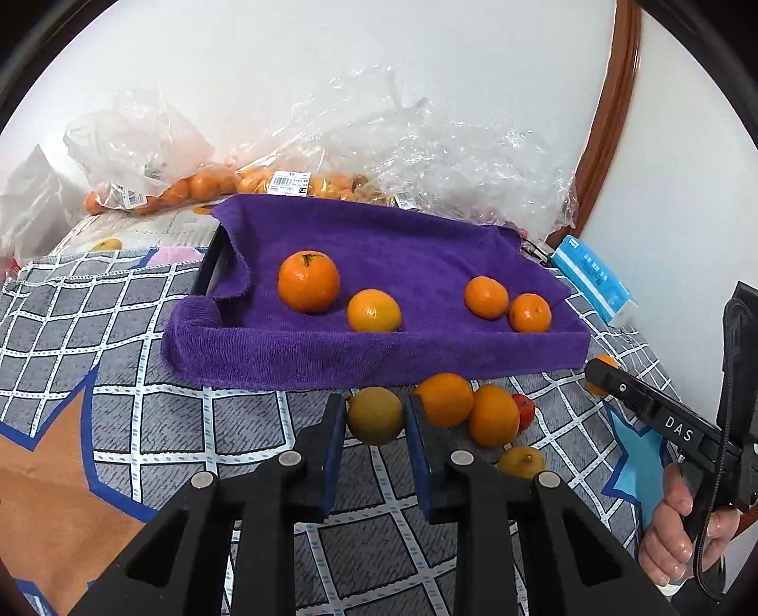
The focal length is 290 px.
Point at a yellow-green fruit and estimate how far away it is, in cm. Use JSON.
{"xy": [374, 416], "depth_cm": 10.8}
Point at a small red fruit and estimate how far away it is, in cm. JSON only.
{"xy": [522, 411], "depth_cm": 16.0}
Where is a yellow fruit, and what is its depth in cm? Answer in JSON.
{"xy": [521, 462], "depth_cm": 12.9}
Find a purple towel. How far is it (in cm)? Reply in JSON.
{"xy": [379, 350], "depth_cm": 15.2}
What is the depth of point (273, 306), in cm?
19.0
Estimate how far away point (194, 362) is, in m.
0.128
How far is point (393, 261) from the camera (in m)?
0.284
